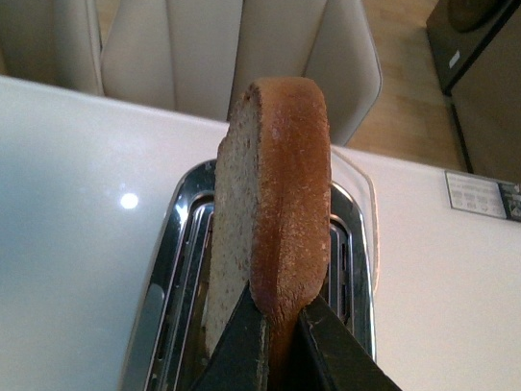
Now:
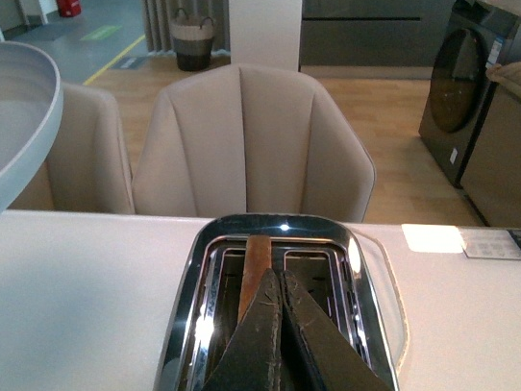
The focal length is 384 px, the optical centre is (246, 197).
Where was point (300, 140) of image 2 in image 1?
[307, 32]
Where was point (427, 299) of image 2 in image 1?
[402, 247]
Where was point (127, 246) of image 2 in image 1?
[92, 136]
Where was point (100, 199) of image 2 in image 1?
[61, 64]
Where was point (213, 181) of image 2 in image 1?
[198, 62]
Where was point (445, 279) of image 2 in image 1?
[424, 227]
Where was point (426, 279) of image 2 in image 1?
[406, 224]
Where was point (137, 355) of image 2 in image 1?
[99, 270]
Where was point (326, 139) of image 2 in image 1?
[337, 37]
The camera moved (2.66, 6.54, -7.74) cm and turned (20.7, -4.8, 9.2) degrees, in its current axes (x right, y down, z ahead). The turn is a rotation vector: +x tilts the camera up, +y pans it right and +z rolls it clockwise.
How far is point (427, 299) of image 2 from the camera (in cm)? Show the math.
Same point in image 1: (402, 247)
Lens distortion: small
Without the rotation = (402, 247) rotated by (-20.7, 4.8, -9.2) degrees = (481, 373)
Shift in y = 373 - 299 = 74 px
Pixels from centre = 373 - 197 = 176 px
Depth = (focal length * move down - pixels from centre * move ahead) / shift = (384 * 6.54 - 176 * (-7.74)) / 74 = (2511.36 - (-1362.24)) / 74 = 3873.6 / 74 = 52.3 cm
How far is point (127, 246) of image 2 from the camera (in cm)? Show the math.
Same point in image 1: (92, 136)
Lens distortion: small
Without the rotation = (92, 136) rotated by (-20.7, 4.8, -9.2) degrees = (129, 298)
Shift in y = 298 - 246 = 52 px
Pixels from centre = 298 - 197 = 101 px
Depth = (focal length * move down - pixels from centre * move ahead) / shift = (384 * 6.54 - 101 * (-7.74)) / 52 = (2511.36 - (-781.74)) / 52 = 3293.1 / 52 = 63.3 cm
